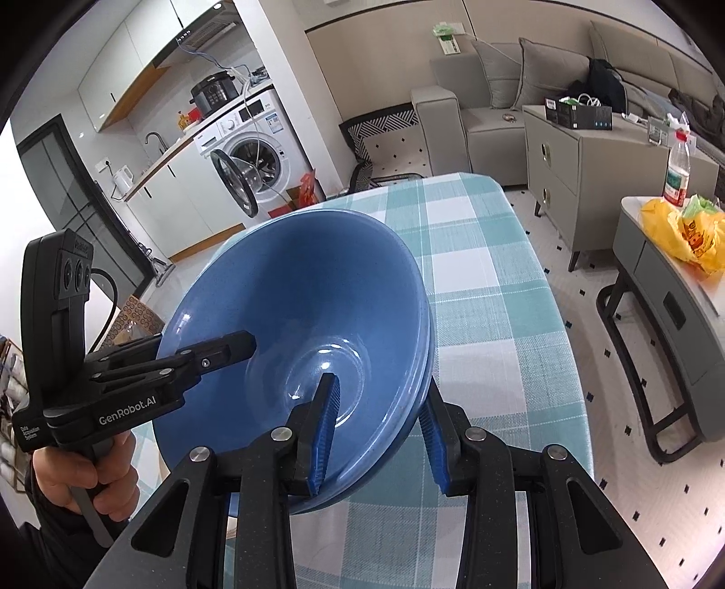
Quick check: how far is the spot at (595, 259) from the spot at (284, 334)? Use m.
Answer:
About 1.056 metres.
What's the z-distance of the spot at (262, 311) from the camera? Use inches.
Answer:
Looks like 7.4 inches.
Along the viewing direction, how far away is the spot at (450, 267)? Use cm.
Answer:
I'd say 33.5 centimetres.
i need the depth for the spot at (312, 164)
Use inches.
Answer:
I'd say 54.6 inches.
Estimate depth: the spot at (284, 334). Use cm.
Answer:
Depth: 19.4 centimetres.
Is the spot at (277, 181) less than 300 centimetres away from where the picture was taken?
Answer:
yes
